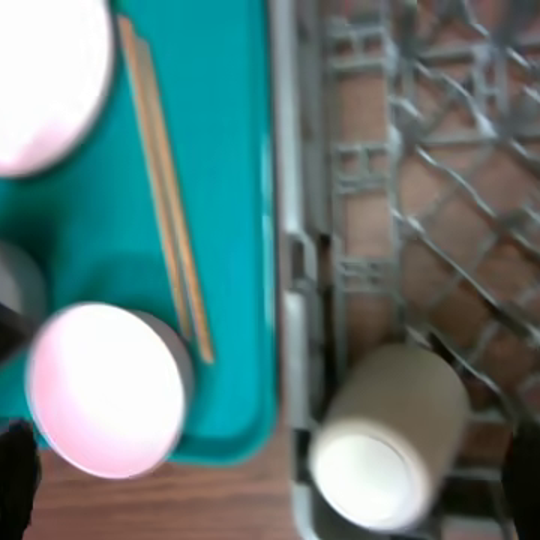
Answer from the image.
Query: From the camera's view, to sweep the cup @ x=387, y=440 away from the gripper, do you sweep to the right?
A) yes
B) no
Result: A)
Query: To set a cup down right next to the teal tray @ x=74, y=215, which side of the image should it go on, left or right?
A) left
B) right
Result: A)
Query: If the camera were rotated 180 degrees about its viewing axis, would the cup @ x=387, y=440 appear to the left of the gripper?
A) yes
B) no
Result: A)
